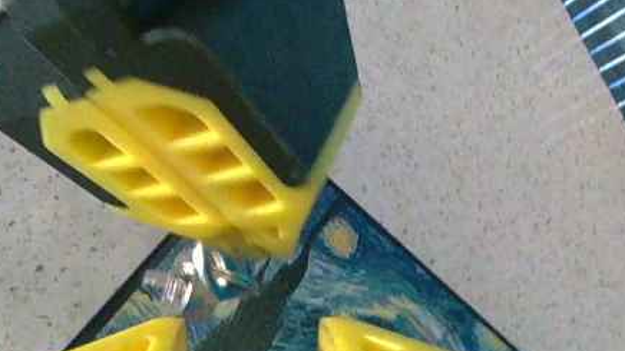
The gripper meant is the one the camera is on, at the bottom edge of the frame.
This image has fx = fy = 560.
The forward distance from the fingertips along the approach axis to the key at (204, 272) is 114 mm.
From the viewpoint of this photo, the box at (403, 282) is 261 mm away.
Horizontally, the box at (403, 282) is offset from the gripper to the right.
To line up with the key at (204, 272), the gripper must shift left.
